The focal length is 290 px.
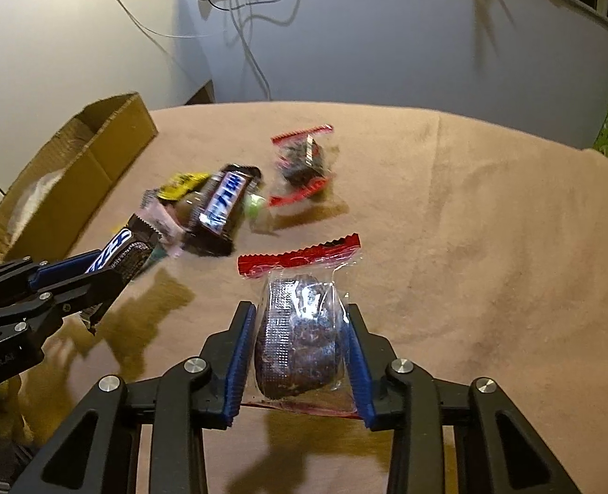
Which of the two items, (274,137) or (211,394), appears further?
(274,137)

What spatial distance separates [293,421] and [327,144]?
220 mm

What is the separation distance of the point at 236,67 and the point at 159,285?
0.717 meters

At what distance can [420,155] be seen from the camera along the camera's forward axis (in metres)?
0.224

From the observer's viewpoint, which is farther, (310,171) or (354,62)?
(354,62)

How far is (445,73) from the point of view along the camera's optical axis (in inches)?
20.52

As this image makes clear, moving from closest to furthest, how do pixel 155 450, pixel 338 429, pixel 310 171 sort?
pixel 155 450 → pixel 338 429 → pixel 310 171

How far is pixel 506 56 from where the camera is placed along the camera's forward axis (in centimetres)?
41.6

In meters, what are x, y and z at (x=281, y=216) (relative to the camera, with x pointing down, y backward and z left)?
(-0.023, -0.211, 0.017)

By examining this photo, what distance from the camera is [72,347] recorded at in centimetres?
16.6

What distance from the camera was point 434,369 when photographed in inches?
5.31

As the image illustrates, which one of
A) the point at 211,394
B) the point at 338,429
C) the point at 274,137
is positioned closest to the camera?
the point at 211,394

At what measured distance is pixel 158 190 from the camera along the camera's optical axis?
0.242 meters

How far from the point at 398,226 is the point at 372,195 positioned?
1.29 inches

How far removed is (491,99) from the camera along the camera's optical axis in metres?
0.522

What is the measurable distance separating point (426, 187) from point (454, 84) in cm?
54.0

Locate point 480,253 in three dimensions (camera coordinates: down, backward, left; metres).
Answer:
(0.005, -0.167, -0.118)

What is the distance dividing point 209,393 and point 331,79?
2.424 ft

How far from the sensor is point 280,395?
0.090 m

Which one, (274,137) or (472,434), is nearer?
(472,434)

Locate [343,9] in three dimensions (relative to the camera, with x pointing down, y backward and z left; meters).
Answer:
(-0.520, -0.472, -0.094)

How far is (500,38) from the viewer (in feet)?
1.279

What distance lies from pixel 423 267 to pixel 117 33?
0.672 metres
